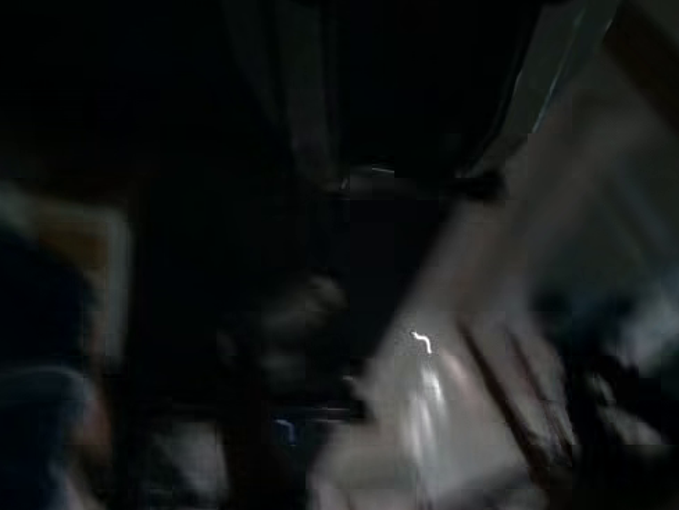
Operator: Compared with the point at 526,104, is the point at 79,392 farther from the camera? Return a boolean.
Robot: true
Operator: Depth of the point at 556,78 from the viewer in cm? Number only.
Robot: 7.2
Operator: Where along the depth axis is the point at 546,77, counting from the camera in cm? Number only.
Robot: 7.2
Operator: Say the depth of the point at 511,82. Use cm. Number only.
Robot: 7.3
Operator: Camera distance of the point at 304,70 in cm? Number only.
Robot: 7.1
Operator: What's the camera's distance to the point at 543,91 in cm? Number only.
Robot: 7.4
